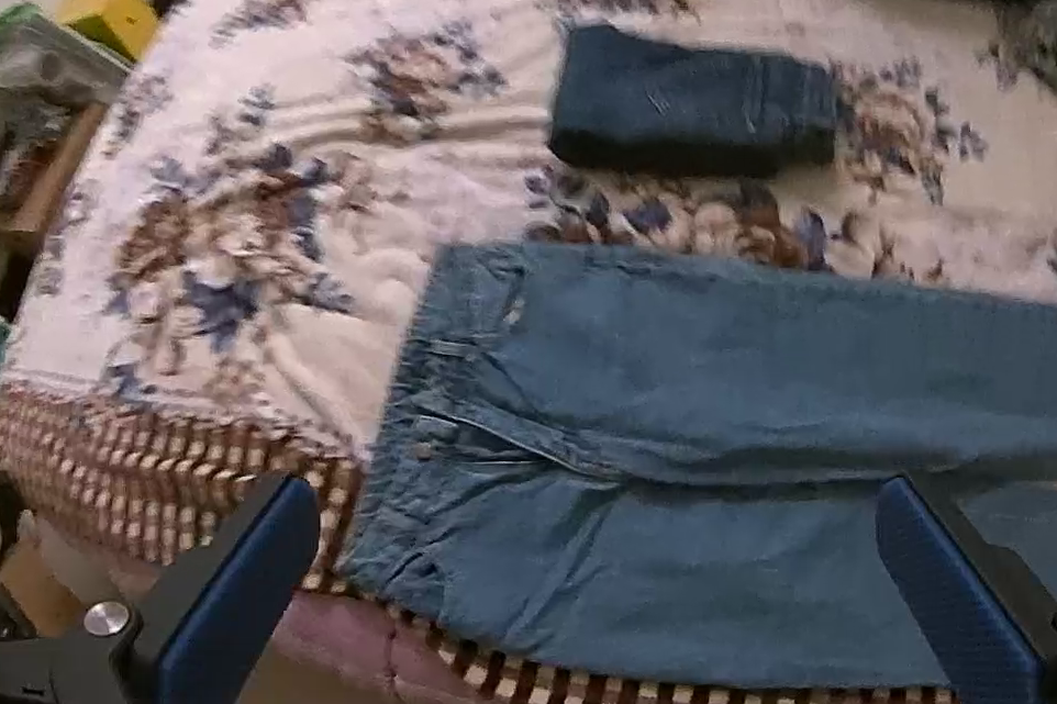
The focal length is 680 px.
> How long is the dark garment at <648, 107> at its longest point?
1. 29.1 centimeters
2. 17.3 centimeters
1
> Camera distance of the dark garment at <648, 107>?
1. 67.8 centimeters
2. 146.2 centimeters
1
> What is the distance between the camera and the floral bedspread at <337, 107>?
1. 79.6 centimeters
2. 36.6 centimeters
1
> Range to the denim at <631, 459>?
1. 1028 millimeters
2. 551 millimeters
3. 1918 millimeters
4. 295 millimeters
2
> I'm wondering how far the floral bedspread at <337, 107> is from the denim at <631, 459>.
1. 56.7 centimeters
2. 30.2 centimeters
1
